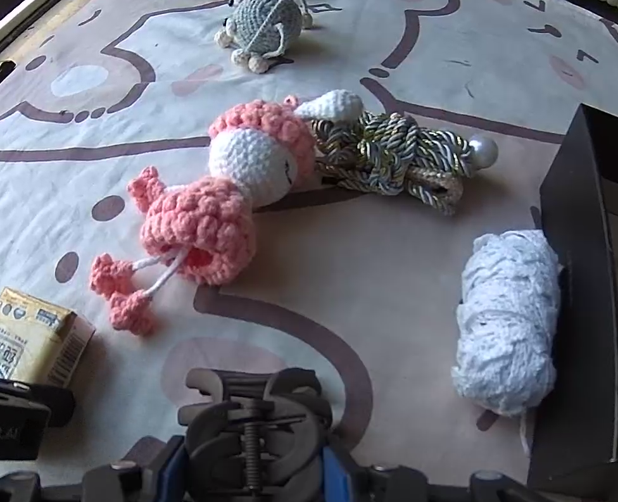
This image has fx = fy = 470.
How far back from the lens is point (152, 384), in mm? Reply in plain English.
200 millimetres.

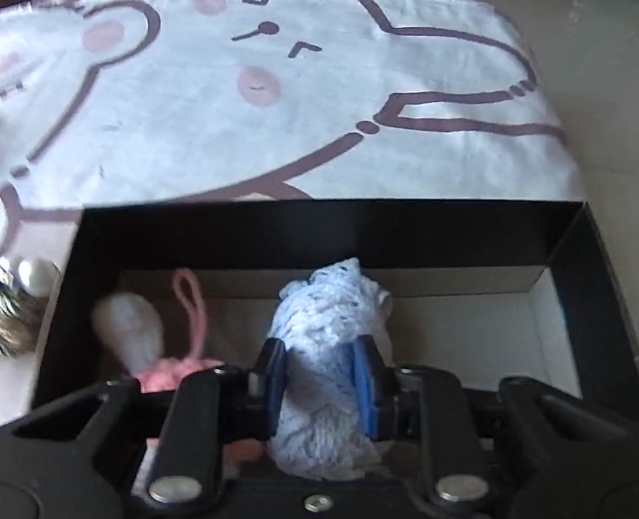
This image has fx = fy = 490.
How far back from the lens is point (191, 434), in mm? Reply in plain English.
71 millimetres.

